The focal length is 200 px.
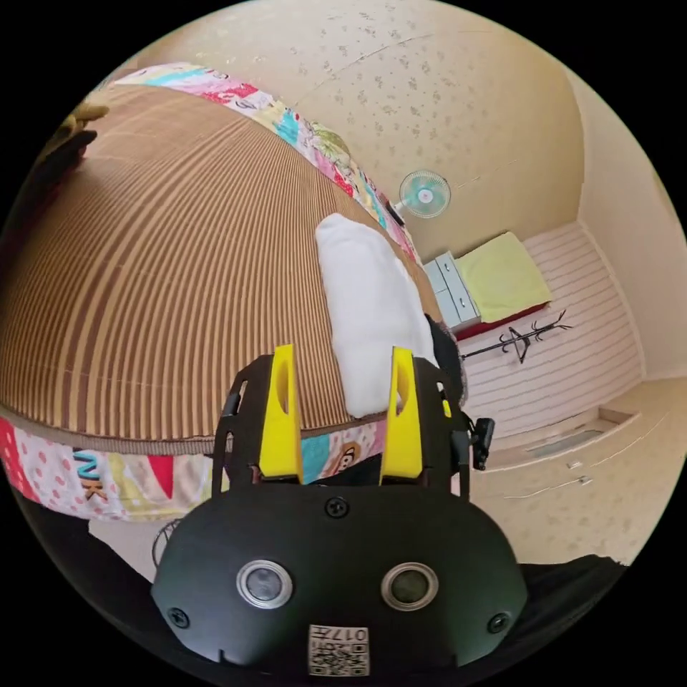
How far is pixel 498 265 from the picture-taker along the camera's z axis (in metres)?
1.73

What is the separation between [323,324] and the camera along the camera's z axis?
0.946 feet

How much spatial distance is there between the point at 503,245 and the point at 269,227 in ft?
8.38

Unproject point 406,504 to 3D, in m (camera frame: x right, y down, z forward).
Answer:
(0.017, 0.043, 0.046)

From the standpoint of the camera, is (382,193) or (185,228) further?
(382,193)

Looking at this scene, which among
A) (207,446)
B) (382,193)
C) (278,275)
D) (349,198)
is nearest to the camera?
(207,446)

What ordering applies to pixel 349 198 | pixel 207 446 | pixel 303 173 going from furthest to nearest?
pixel 349 198, pixel 303 173, pixel 207 446

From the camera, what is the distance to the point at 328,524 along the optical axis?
41 mm

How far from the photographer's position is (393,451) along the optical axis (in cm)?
6.7

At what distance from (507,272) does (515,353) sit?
926 millimetres

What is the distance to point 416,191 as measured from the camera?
1088 mm

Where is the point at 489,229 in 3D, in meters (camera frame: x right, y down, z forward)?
(1.572, -1.317, 1.632)

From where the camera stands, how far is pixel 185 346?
138 mm

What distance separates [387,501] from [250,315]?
0.21 m

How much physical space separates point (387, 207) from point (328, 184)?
848 millimetres

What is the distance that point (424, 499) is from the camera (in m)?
0.05

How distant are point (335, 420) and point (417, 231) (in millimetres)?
2011

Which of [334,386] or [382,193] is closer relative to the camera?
[334,386]

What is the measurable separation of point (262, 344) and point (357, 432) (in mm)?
180

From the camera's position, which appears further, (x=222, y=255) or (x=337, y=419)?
(x=337, y=419)

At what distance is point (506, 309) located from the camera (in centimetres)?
172.4

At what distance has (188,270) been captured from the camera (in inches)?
5.99

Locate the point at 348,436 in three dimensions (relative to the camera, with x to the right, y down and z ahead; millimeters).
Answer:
(4, 119, 263)
